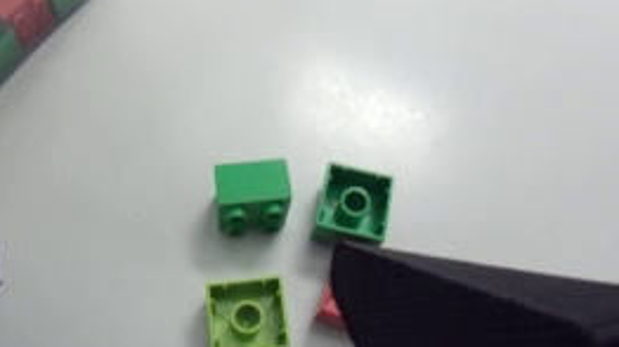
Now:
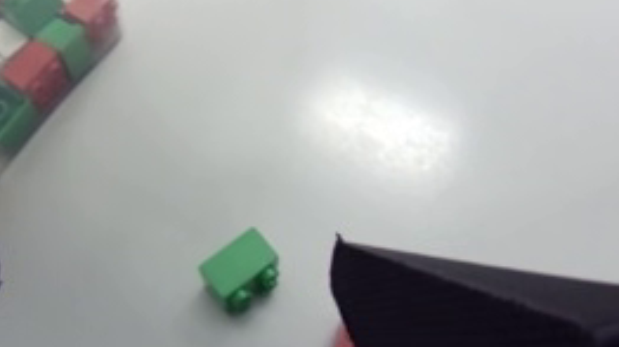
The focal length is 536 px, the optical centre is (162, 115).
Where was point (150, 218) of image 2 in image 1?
[132, 155]
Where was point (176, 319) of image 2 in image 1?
[156, 260]
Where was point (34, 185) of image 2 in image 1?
[13, 121]
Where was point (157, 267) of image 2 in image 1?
[138, 206]
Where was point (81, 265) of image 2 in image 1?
[59, 202]
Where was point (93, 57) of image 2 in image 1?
out of view
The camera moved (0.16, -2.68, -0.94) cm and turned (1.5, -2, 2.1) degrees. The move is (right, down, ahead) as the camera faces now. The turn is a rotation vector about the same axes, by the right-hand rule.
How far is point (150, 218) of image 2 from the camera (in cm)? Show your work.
In image 1: (132, 155)
Lens distortion: small
With the camera's turn undone = (132, 155) rotated by (-1.5, 2, -2.1) degrees = (152, 170)
Parallax in y = 170 - 218 = -48 px
Pixels from centre = 170 - 115 = 55 px
Depth = (focal length * move down - pixels from centre * move ahead) / parallax = (536 * (-2.68) - 55 * (-0.94)) / (-48) = (-1436.48 - (-51.7)) / (-48) = -1384.78 / (-48) = 28.8 cm
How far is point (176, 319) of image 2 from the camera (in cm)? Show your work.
In image 1: (156, 260)
Lens distortion: too large to triangulate
Estimated depth ≈ 24.8 cm
